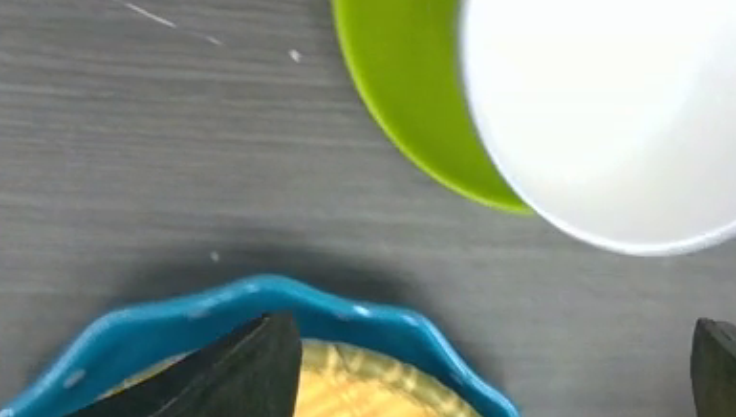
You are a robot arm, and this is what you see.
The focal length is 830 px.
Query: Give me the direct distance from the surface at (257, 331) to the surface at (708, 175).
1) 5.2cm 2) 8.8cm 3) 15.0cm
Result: 3
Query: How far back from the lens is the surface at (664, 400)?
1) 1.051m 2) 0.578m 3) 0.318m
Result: 3
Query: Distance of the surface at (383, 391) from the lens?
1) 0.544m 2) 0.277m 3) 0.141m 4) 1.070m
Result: 2
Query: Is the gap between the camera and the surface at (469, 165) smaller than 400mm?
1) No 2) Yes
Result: 2
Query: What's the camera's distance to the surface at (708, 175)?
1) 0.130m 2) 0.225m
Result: 2
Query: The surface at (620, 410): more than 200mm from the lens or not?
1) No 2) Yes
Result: 2
